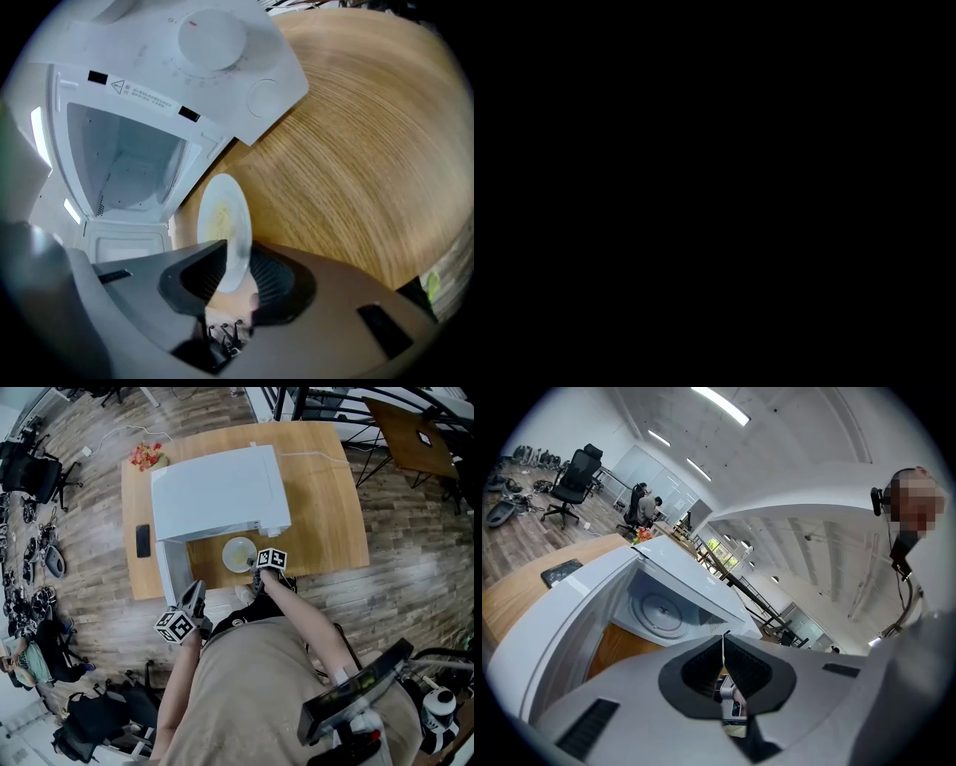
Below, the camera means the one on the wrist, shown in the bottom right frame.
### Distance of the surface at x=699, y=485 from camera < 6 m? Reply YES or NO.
YES

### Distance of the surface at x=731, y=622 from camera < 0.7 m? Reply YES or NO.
YES

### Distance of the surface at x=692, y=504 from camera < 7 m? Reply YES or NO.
YES

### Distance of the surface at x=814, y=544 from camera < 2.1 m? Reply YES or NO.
NO

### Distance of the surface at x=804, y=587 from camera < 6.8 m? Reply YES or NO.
YES

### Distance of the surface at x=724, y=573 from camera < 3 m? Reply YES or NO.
YES

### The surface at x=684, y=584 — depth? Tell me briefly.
Close to 0.23 m.

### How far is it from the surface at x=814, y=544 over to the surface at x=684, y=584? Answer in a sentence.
My estimate is 4.04 m.

